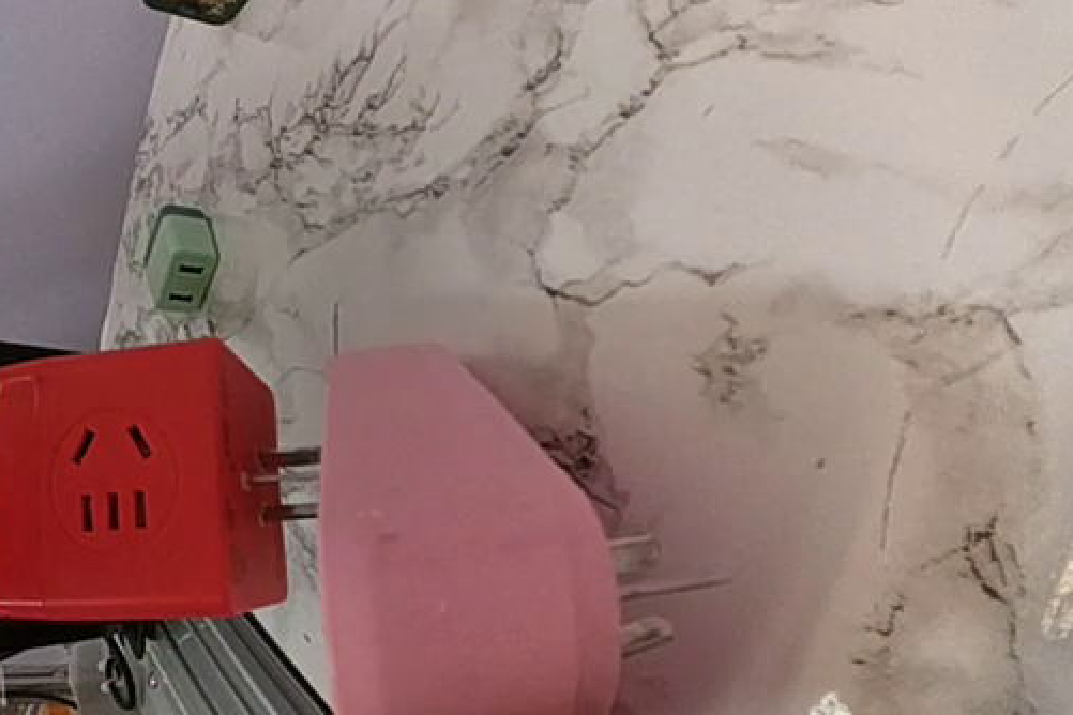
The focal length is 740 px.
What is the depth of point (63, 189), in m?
0.595
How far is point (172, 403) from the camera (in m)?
0.148
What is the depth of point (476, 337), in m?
0.192
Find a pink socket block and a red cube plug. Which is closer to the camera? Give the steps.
Pink socket block: at (465, 557), depth: about 7.3 cm
Red cube plug: at (127, 508), depth: about 14.3 cm
Compare the depths: 7.3 < 14.3
Answer: pink socket block
